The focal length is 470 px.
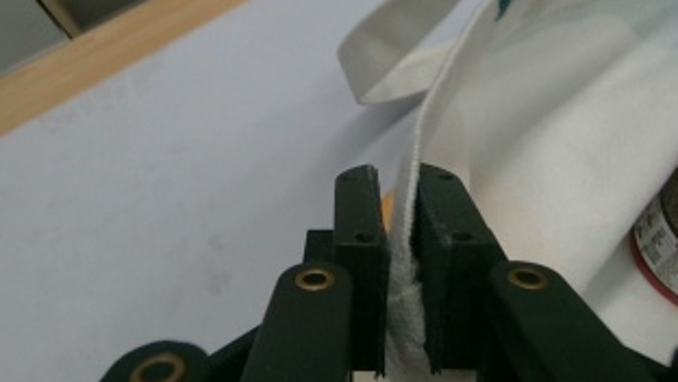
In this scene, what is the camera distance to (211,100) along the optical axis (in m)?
0.29

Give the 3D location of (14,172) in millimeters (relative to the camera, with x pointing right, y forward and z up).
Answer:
(-197, 287, 11)

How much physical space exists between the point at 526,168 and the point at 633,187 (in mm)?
33

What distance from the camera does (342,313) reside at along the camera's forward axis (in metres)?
0.07

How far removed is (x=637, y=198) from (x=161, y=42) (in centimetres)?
33.3

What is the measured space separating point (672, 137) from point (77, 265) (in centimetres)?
26.8

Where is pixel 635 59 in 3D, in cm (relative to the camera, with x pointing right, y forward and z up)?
(10.8, 16.7, 4.8)

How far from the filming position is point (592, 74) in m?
0.17

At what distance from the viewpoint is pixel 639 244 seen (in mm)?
194

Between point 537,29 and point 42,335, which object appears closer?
point 537,29

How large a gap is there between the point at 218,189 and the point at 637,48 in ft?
0.66

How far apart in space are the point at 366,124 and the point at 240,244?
0.311 ft

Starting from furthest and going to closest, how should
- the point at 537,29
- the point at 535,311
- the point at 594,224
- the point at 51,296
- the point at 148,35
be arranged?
the point at 148,35 → the point at 51,296 → the point at 537,29 → the point at 594,224 → the point at 535,311

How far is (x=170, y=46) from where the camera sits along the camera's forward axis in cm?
32.6

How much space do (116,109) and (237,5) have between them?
114mm

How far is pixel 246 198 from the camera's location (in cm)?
25.1

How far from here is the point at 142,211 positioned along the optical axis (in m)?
0.26

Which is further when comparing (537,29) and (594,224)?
(537,29)

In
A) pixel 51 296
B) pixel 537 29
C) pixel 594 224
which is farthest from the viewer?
pixel 51 296

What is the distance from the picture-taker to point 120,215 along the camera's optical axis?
10.16 inches

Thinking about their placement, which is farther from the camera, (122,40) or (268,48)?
(122,40)

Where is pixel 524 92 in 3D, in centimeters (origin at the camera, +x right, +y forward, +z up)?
(6.8, 17.1, 3.6)

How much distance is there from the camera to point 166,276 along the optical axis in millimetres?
235
